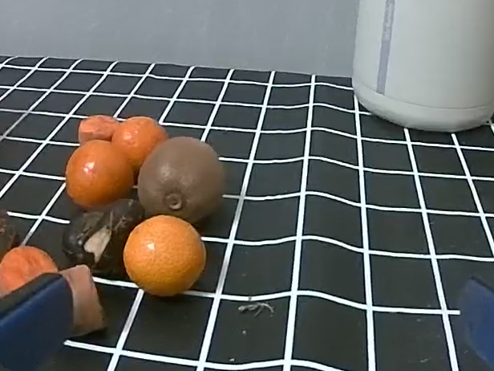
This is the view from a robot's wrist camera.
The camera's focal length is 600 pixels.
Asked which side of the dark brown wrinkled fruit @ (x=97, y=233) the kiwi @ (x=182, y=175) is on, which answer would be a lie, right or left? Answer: left
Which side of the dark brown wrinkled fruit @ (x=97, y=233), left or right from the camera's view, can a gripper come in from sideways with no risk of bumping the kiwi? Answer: left
